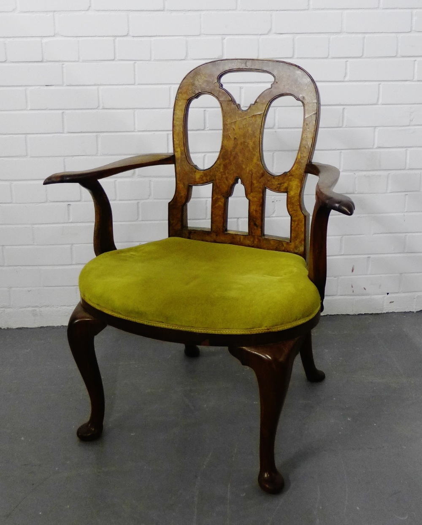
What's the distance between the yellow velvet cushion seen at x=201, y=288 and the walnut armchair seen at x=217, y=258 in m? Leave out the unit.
0.24

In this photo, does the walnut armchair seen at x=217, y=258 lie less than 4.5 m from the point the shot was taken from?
Yes.

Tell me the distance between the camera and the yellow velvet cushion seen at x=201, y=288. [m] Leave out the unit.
1.85

